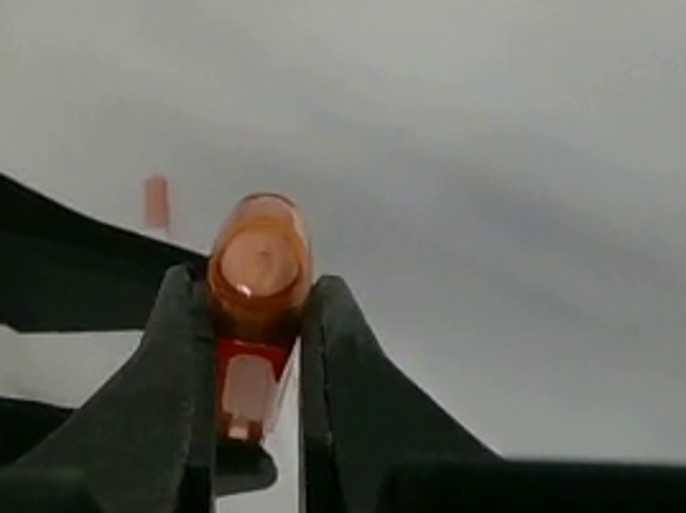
Estimate how far point (258, 396) lies from point (87, 208) in the physical scene.
(a) 0.529 m (b) 0.350 m (c) 0.231 m

(a)

Estimate how far point (29, 123) lies from point (269, 366) in the physical scene.
(a) 0.598 m (b) 0.286 m (c) 0.865 m (d) 0.413 m

(a)

Estimate how far point (350, 185) lies from point (228, 34) in the physical scene.
(a) 0.273 m (b) 0.059 m (c) 0.589 m (d) 0.127 m

(d)

Which one is deeper in the image, point (258, 396) or point (439, 169)?
(a) point (258, 396) (b) point (439, 169)

(b)

What's the distance to point (29, 123) from the camera position?
(a) 2.045 m (b) 1.186 m (c) 0.688 m (d) 3.525 m

(c)

Point (228, 34) and point (269, 366): which one is nearer to the camera?
(a) point (269, 366) (b) point (228, 34)

(a)

Camera-to-point (87, 208) range?
(a) 0.126 m (b) 0.217 m (c) 0.375 m (d) 0.646 m

(d)

How far into the scene is point (350, 185), counting from the camera?
(a) 0.508 m (b) 0.360 m

(a)

